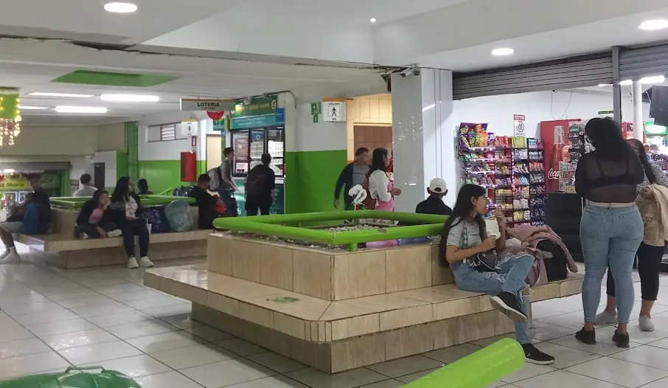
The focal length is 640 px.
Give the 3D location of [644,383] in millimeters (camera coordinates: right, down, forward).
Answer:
(1966, 1201, 4078)

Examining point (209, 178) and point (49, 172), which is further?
point (49, 172)

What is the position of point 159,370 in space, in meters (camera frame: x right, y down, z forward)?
(-1.21, 1.23, 4.48)

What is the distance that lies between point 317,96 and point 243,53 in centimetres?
367

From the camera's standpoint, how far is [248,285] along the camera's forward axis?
5266mm

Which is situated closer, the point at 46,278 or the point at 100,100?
the point at 46,278

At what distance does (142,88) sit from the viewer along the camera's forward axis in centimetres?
1163

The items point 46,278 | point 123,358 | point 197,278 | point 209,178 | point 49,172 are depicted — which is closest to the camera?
point 123,358

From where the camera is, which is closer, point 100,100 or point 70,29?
point 70,29

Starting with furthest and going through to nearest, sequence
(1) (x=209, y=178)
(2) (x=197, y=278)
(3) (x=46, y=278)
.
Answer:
(1) (x=209, y=178)
(3) (x=46, y=278)
(2) (x=197, y=278)

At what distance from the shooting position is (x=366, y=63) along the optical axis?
30.0 feet

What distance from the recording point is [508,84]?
9305mm

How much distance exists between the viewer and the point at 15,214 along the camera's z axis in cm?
1012

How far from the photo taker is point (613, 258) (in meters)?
4.95

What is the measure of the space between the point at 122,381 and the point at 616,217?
13.8 ft

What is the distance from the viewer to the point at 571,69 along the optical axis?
8609mm

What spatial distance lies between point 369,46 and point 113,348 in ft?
18.8

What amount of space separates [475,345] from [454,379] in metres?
3.86

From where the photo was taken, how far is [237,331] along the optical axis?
5348mm

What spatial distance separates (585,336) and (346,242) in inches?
81.6

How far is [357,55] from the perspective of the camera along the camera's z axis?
9062mm

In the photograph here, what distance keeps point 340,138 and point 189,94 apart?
12.0 feet

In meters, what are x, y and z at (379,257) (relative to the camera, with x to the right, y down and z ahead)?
(0.33, 0.47, 4.76)
